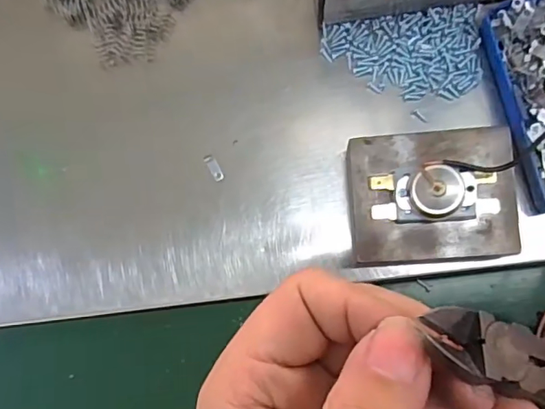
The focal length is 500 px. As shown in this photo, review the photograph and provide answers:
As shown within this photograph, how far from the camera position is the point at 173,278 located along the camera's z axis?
286 millimetres

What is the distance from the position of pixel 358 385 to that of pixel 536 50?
22.8cm

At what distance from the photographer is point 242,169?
0.29 meters

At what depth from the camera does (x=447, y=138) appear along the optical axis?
25.7cm

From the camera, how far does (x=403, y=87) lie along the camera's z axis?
290mm

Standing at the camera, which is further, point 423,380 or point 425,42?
point 425,42

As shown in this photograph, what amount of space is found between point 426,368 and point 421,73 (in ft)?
0.68

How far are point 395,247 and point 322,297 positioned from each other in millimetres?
121

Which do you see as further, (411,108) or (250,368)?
(411,108)

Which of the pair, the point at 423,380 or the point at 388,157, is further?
the point at 388,157

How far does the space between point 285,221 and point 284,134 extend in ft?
0.16

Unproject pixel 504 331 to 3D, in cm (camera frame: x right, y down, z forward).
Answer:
(5.9, 3.3, 12.7)

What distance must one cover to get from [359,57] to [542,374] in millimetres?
212

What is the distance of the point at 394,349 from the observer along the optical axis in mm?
124

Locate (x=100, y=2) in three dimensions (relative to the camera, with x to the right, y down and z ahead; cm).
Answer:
(-10.4, -12.0, 31.6)

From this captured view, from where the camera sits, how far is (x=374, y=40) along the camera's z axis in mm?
297

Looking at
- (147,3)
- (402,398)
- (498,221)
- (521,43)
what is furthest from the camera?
(147,3)

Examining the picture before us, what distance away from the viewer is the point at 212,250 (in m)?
0.29

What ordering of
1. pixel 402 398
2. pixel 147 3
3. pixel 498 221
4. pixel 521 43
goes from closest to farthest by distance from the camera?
1. pixel 402 398
2. pixel 498 221
3. pixel 521 43
4. pixel 147 3

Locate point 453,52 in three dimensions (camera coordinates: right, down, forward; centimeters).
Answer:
(9.9, -8.2, 29.0)

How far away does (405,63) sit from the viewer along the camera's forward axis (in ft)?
0.96

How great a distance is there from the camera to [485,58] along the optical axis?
286 millimetres

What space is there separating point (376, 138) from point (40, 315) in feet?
0.71
